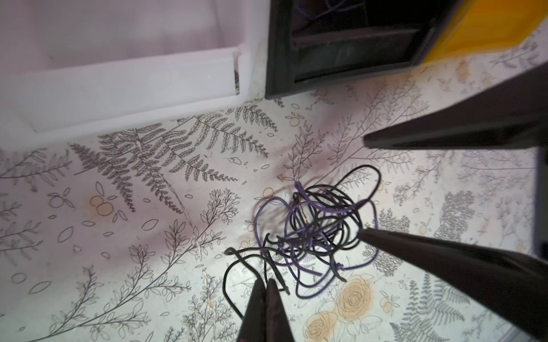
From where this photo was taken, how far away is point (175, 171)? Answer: 124 millimeters.
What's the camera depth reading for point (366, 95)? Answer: 159 millimeters.
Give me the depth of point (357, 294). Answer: 172 millimeters.
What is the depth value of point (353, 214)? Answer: 160 millimeters.
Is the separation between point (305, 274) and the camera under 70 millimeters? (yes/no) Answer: No.
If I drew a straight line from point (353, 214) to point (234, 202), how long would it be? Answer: 100 millimeters.
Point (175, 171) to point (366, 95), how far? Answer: 158 millimeters.
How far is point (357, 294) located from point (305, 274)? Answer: 58 millimeters.
